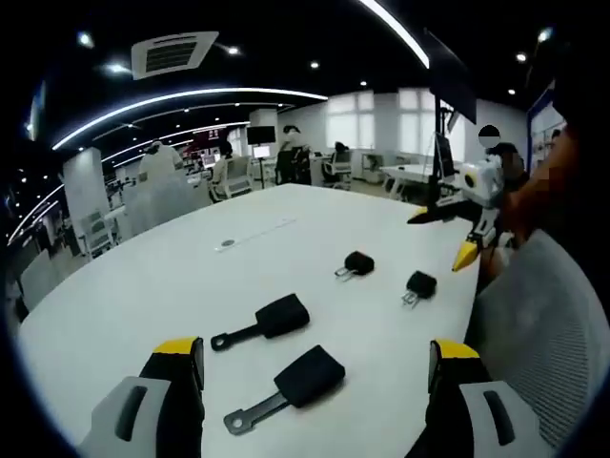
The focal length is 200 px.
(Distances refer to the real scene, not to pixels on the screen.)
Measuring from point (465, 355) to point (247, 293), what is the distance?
36.2 centimetres

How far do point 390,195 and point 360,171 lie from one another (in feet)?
9.439

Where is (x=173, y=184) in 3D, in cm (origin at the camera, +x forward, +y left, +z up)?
(103.3, 90.9, 38.3)

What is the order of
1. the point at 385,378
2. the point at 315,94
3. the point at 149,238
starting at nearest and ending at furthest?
the point at 385,378 → the point at 149,238 → the point at 315,94

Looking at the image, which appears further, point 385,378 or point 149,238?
point 149,238

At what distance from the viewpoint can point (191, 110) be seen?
385.8 centimetres

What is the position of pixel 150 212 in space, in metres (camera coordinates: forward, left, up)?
(0.915, 1.000, 0.192)

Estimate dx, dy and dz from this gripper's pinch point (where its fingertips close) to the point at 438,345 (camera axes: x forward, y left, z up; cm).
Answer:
(-3.1, -6.4, 0.3)

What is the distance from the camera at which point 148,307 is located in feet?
1.014

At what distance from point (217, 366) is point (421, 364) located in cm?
27.9

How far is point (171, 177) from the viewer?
3.375ft

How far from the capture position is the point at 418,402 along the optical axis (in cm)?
16.0

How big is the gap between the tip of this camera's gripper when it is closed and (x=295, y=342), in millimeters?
174

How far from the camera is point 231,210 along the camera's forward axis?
0.866 metres

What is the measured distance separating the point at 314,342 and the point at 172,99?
5465 mm

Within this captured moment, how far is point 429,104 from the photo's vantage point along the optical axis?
3.007 m

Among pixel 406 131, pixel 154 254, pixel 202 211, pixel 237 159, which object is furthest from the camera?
pixel 406 131

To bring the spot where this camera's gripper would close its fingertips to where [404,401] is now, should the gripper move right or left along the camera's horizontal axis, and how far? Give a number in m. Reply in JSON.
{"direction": "right", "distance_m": 0.103}

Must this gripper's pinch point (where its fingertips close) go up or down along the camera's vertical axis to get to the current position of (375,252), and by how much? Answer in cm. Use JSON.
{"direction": "up", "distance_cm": 3.8}

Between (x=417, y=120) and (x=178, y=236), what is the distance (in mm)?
4656

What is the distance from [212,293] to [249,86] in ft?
16.531

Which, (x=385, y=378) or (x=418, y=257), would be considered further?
(x=418, y=257)

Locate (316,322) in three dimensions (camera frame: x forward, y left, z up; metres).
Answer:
(0.299, -0.004, -0.122)

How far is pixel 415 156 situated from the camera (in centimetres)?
369.7

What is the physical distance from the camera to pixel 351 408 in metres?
0.170

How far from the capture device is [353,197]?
91.2cm

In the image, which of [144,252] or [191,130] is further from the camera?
[191,130]
